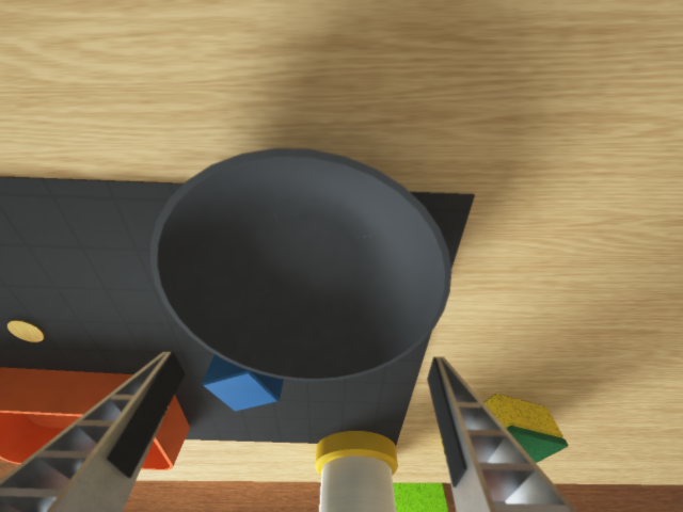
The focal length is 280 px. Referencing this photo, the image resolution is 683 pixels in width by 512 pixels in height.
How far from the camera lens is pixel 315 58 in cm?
11.9

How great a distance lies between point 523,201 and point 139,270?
0.763 feet

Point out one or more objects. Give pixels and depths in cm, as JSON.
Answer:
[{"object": "coin", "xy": [26, 330], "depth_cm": 21.2}, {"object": "tray", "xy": [69, 401], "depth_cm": 22.4}, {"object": "block", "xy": [240, 385], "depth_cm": 18.7}, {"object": "bowl", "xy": [300, 265], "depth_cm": 17.3}]

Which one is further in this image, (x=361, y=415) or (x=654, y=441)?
(x=654, y=441)

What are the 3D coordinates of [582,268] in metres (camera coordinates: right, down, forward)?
(0.151, 0.008, 0.178)

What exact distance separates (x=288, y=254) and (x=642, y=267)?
219 mm

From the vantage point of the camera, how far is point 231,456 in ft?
1.118

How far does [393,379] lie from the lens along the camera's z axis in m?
0.245

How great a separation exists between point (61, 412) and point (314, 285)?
0.224m

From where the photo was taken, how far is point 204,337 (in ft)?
0.537

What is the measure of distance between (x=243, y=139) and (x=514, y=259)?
0.169 metres

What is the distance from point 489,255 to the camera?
0.571ft

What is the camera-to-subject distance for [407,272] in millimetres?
159

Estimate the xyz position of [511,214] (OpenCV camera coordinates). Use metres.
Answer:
(0.095, -0.023, 0.159)

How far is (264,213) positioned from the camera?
15.4 cm

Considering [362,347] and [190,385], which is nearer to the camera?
[362,347]

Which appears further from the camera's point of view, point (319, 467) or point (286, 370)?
point (319, 467)

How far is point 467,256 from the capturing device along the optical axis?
175mm
